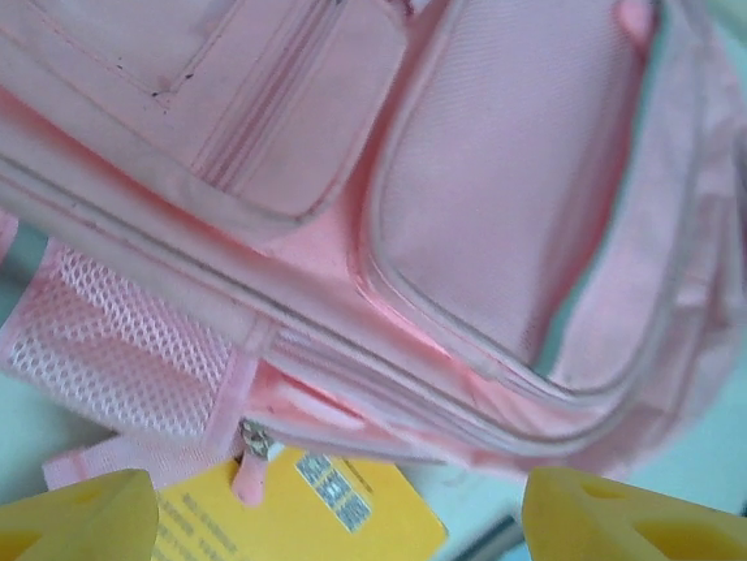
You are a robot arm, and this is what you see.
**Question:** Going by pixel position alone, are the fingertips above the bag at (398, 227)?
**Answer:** No

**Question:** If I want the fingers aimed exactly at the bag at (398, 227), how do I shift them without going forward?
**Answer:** Right: 2.2 cm; up: 1.7 cm

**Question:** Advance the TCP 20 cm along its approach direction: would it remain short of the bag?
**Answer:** No

